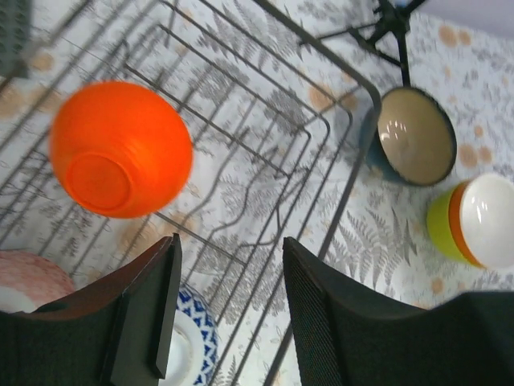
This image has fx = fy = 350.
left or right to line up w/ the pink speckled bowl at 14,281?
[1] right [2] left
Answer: 2
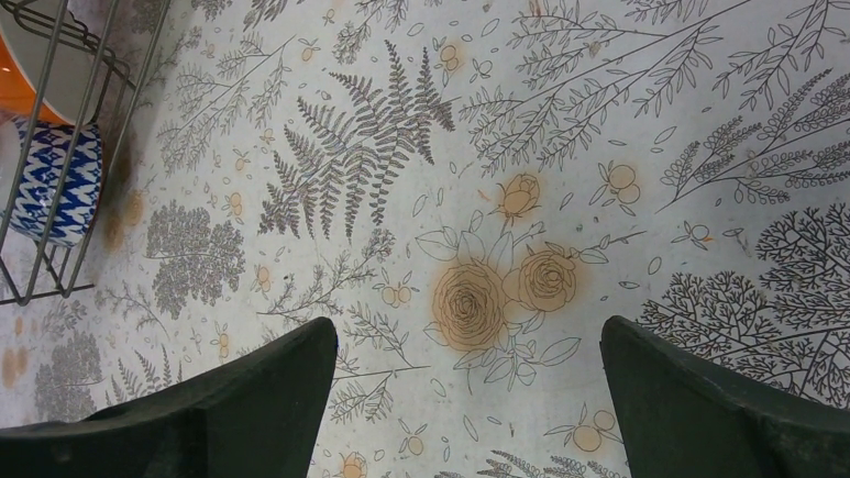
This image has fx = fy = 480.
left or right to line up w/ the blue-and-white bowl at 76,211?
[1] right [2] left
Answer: 2
